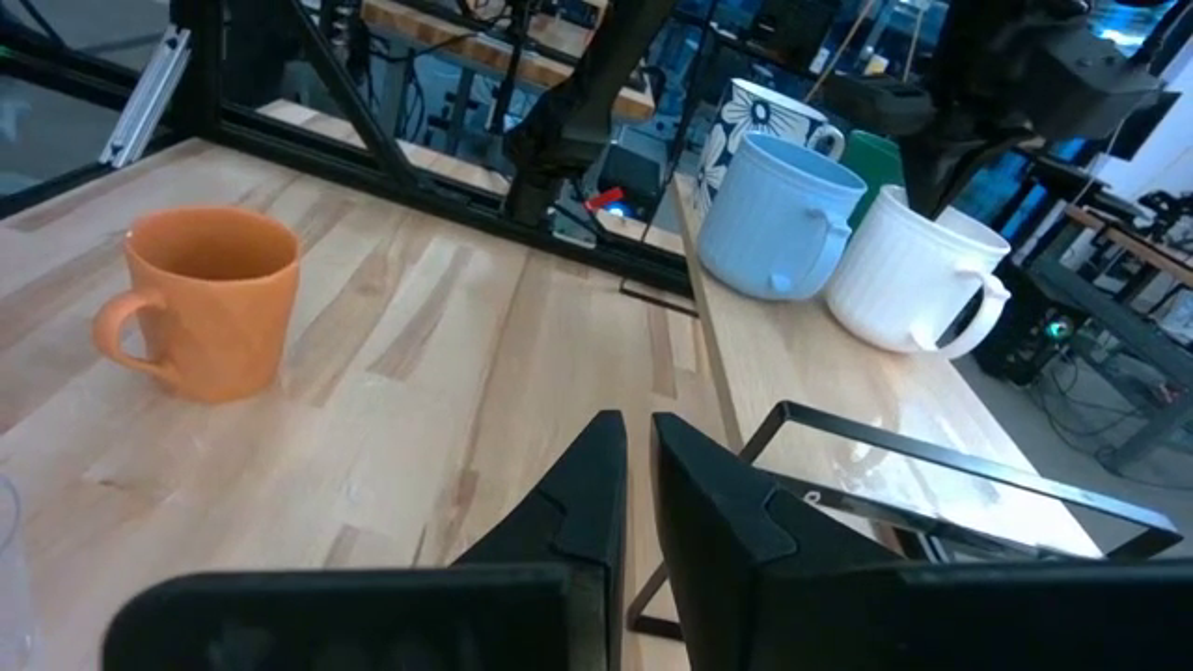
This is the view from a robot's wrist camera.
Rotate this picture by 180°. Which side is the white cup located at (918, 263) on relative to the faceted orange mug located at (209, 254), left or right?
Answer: left
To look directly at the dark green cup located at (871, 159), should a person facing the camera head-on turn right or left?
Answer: left
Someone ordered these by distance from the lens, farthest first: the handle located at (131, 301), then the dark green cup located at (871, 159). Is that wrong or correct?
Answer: wrong
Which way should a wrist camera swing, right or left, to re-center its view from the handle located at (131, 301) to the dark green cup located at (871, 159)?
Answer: right
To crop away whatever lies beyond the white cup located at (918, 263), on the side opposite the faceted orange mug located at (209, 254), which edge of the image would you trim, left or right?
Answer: right
